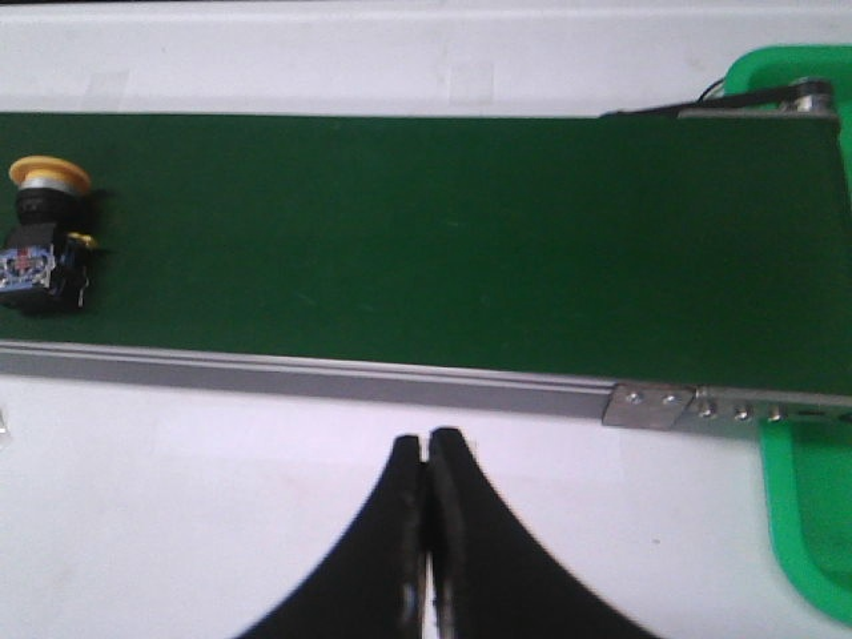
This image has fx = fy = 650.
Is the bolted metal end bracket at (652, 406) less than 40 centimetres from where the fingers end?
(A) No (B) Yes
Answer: (B)
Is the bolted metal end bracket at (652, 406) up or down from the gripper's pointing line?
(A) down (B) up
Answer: (A)
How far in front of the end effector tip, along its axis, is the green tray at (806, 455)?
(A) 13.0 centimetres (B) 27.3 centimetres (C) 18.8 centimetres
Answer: (C)
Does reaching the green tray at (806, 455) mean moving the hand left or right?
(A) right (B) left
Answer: (A)
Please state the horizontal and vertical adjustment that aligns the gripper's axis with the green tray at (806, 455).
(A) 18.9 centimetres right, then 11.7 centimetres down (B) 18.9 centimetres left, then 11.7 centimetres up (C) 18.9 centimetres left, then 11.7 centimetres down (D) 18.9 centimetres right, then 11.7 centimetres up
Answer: (A)
